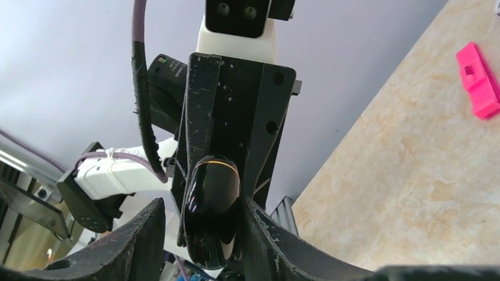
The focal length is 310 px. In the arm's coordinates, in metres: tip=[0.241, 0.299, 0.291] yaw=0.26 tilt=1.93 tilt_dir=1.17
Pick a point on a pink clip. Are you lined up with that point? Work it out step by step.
Pink clip: pixel (481, 85)
Where the gripper would land if it went straight down: below the image
Offset right in the image ≈ 0.254 m
Offset up in the image ≈ 0.245 m
Image right, in the arm's axes = (cos(yaw), sin(yaw)) = (cos(0.26), sin(0.26)) = (0.966, 0.257)
Image up, in the arm's axes = (-sin(yaw), cos(yaw)) = (-0.257, 0.966)
Move = offset right × image right + offset up × image up = 0.254 × (0.966, 0.257) + 0.245 × (-0.257, 0.966) = (0.182, 0.302) m
Goal = tip + move = (0.241, 0.299) + (0.182, 0.302) = (0.423, 0.601) m
Distance to move = √(0.182² + 0.302²) = 0.353 m
Lined up (within 0.02 m)? 0.353 ≥ 0.02, so no
